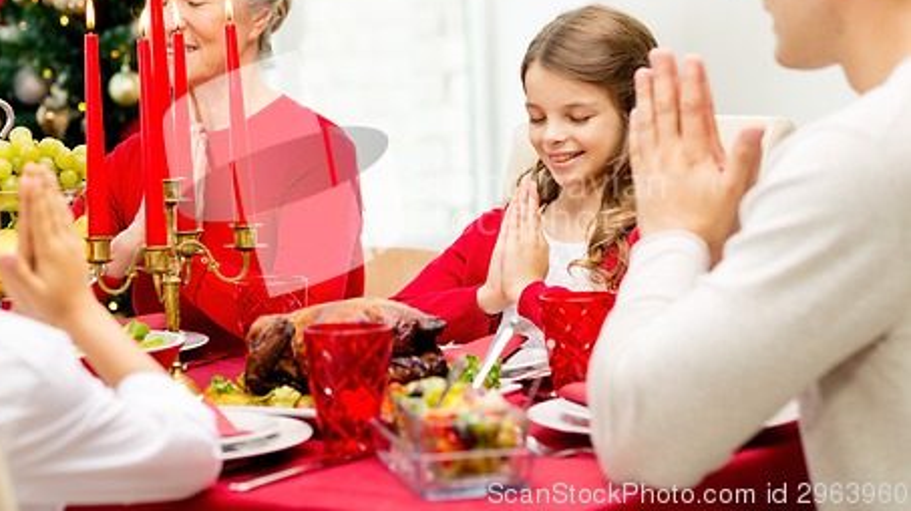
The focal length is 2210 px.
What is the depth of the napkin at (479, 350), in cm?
275.8
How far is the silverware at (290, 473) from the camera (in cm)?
218.9
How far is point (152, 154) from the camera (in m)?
2.428
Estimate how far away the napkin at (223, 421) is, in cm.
227.7
